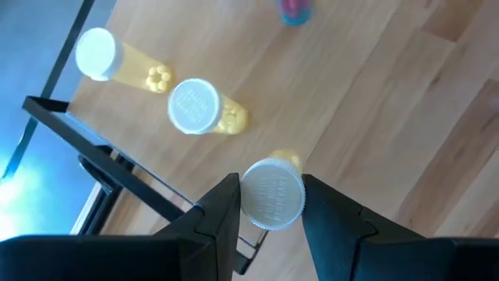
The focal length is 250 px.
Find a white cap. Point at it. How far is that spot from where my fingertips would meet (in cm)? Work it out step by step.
Where the fingertips would meet: pixel (274, 186), depth ~ 11.0 cm
White cap: pixel (273, 187), depth ~ 9.4 cm
Ahead = object depth - fingertip depth = 9.4 - 11.0 = -1.6 cm
Right of the fingertips ~ -0.2 cm
Down from the fingertips ~ -0.2 cm
Total distance = sqrt(ahead**2 + right**2 + down**2) = sqrt((-1.6)**2 + (-0.2)**2 + (-0.2)**2) = 1.6 cm
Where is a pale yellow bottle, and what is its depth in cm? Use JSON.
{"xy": [110, 61], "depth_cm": 14.0}
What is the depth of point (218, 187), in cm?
8.9
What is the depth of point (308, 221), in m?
0.092
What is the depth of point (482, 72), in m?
0.263
